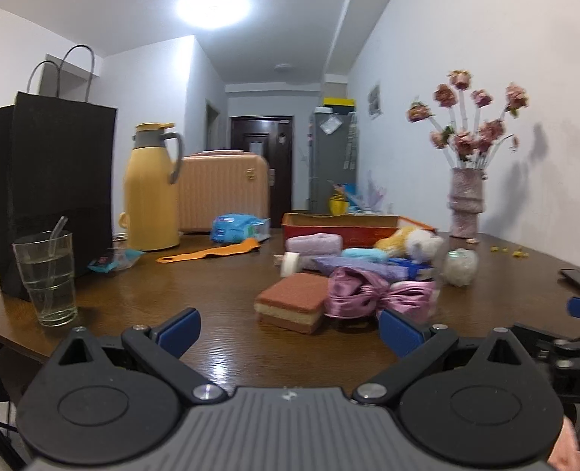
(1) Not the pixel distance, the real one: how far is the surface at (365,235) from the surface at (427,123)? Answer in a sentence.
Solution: Between the surface at (365,235) and the surface at (427,123), the distance is 1.324 meters.
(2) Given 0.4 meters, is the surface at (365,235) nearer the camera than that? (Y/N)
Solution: N.
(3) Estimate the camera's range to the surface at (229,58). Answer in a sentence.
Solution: From the viewpoint of this photo, the surface at (229,58) is 3.382 meters away.
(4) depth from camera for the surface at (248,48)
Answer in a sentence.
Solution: Judging by eye, the surface at (248,48) is 3.113 meters from the camera.
